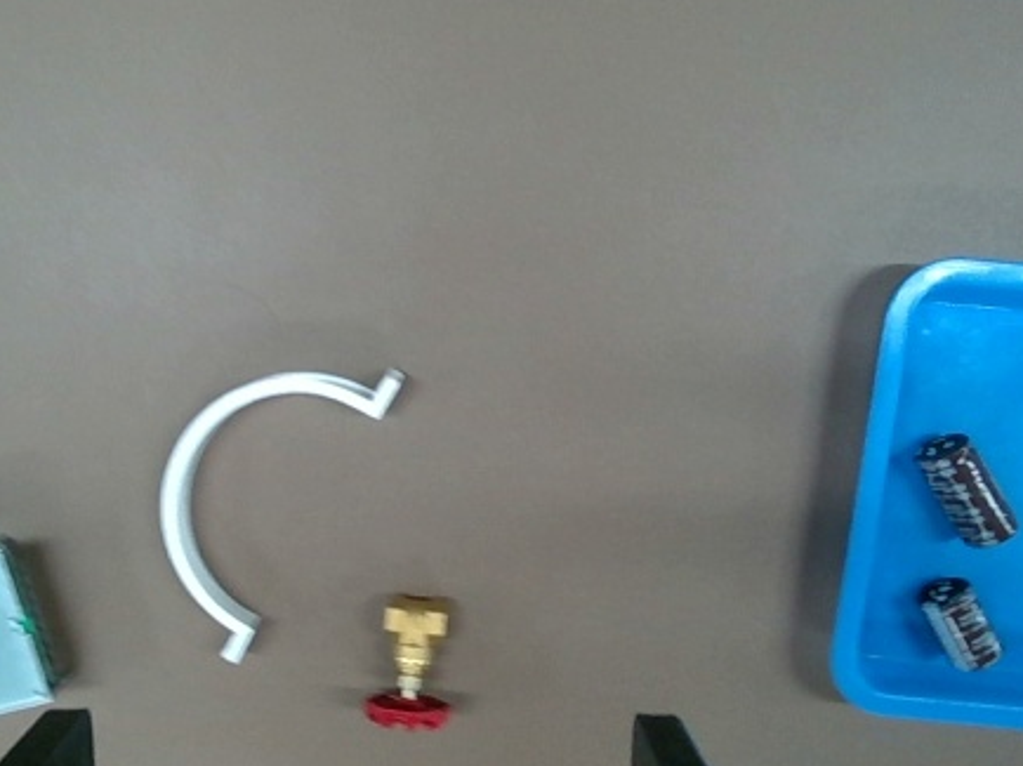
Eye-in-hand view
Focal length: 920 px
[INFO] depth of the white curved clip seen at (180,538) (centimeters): 53.9
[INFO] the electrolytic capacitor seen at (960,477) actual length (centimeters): 6.6
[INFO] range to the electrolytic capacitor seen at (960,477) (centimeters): 50.4
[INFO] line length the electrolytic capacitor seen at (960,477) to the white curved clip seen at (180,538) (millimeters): 445
